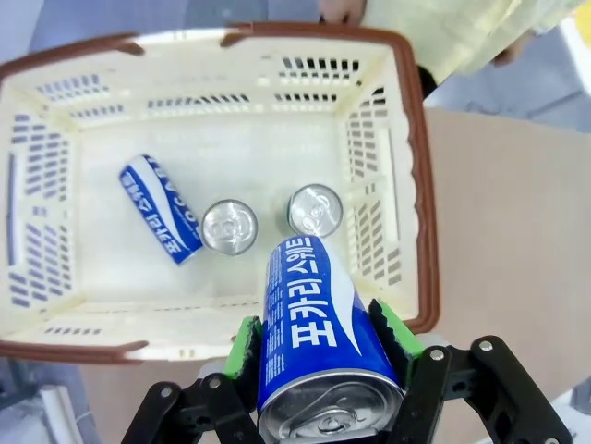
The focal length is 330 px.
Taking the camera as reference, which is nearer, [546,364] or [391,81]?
[391,81]

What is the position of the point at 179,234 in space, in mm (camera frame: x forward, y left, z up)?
(356, 130, -7)

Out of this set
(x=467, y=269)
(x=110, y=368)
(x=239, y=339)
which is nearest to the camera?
(x=239, y=339)

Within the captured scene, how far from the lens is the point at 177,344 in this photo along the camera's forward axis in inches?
8.73

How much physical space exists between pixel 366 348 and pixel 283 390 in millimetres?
32

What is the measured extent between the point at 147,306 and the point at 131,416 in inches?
7.21

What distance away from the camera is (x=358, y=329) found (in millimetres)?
118

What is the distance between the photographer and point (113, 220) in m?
0.391

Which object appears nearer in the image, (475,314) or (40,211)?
(40,211)

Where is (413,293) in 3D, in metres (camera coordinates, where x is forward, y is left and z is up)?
(0.252, -0.092, -0.052)

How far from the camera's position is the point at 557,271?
1.666 feet

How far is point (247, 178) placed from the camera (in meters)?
0.421

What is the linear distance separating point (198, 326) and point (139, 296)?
6.05 inches

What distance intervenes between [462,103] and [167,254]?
58.01 inches

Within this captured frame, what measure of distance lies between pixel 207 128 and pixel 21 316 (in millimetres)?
316

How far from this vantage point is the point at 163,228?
355 mm

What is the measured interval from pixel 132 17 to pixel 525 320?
5.300ft

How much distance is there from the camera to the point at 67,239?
0.361m

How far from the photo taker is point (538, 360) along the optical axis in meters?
0.499

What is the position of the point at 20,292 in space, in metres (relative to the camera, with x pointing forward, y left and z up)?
(0.240, 0.266, -0.062)

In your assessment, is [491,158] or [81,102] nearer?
[81,102]

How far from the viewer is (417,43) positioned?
0.516m

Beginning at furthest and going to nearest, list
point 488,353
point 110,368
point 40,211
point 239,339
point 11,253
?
point 110,368
point 40,211
point 11,253
point 239,339
point 488,353
